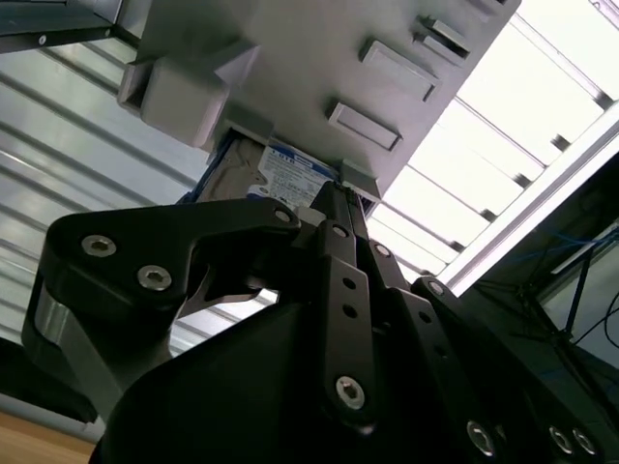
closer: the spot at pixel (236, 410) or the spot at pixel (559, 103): spot at pixel (236, 410)
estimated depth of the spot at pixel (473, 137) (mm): 305
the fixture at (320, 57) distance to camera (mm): 271
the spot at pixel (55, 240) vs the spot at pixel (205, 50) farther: spot at pixel (205, 50)
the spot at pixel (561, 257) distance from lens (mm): 1235
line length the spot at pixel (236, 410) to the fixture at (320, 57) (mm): 260
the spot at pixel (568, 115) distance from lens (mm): 295
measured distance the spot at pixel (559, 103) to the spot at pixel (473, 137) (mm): 66
